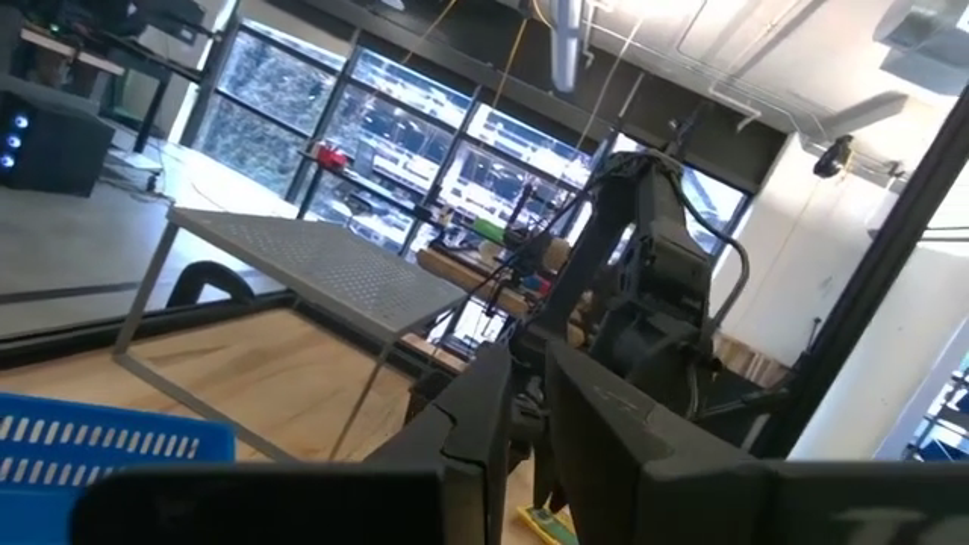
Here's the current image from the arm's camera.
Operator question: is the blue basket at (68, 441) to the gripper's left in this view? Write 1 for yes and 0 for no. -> 1
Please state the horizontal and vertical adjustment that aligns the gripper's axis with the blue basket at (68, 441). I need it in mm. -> 266 millimeters to the left, 140 millimeters down
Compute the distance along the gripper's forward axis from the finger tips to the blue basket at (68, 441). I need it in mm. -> ~146 millimeters
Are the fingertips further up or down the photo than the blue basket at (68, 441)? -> up
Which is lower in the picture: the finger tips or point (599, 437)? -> point (599, 437)
